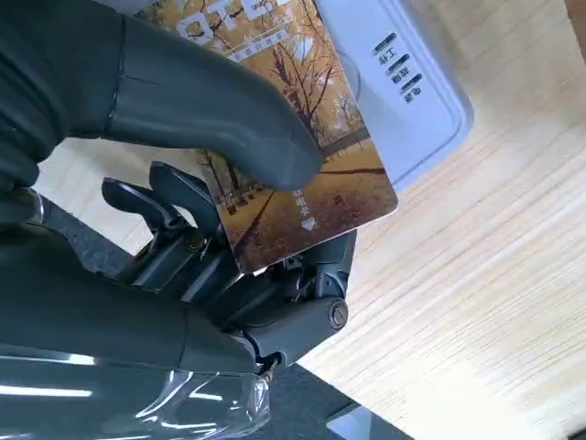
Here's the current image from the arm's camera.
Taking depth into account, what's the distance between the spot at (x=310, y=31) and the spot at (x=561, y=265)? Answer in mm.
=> Approximately 206mm.
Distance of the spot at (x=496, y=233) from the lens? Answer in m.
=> 0.215m from the camera.
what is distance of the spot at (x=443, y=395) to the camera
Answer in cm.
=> About 28.6cm.
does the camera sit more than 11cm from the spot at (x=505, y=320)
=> Yes.
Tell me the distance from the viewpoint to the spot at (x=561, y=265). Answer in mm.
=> The spot at (x=561, y=265) sits about 228mm away.
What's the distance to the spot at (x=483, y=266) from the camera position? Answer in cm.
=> I'd say 22.6cm.
